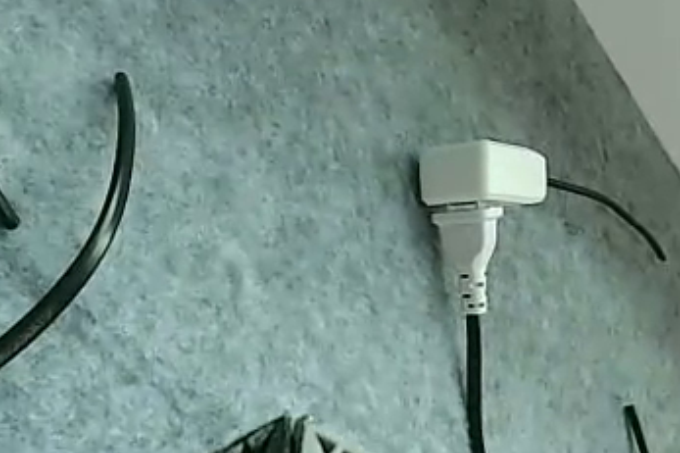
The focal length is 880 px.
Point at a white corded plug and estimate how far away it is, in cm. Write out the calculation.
Location: (469, 181)
Endpoints: (483, 140), (483, 312)
Size in the image = 312 - 140 = 172 px
Real size ~ 6.2 cm
Depth = focal length * real size / size in the image = 880 * 6.2 / 172 = 31.7 cm
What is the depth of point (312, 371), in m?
0.27
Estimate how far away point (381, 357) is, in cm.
29.6
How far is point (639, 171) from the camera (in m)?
0.46
